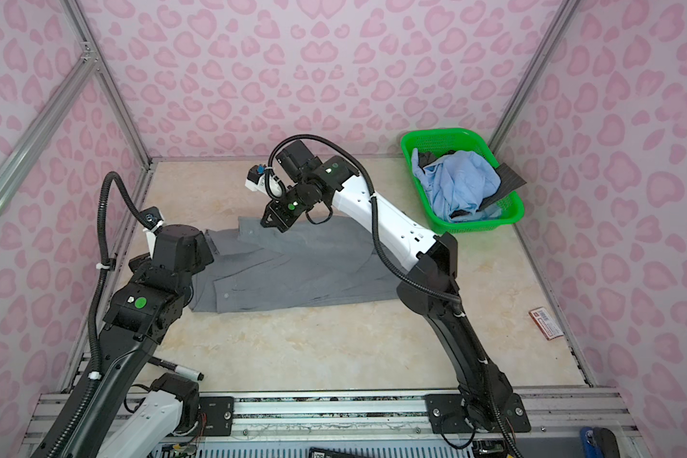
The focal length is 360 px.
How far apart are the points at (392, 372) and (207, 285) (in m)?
0.488
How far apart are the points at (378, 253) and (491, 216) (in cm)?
65.4
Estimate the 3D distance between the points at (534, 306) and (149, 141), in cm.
122.0
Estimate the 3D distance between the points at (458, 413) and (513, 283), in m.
0.368
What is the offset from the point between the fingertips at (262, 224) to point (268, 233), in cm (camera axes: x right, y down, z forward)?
1.3, 2.4, 2.1
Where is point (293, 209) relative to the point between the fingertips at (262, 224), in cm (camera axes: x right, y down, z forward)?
7.3, -4.0, -9.4
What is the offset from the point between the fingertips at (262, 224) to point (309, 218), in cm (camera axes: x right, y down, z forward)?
10.8, -2.0, -7.5
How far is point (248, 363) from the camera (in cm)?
82.3
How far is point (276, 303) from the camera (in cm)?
89.8
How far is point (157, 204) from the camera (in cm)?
111.6
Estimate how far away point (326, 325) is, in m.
0.871
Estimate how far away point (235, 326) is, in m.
0.872
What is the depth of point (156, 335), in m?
0.489
